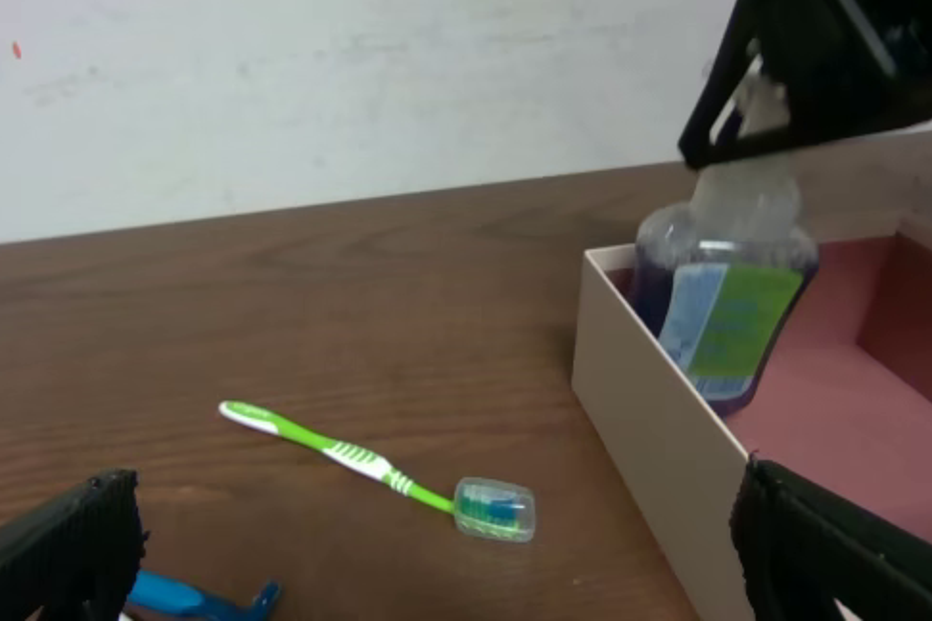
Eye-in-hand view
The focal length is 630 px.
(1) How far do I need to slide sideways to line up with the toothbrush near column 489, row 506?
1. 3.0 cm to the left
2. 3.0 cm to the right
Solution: 2. 3.0 cm to the right
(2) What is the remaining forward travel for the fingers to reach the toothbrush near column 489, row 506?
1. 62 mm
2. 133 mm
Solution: 2. 133 mm
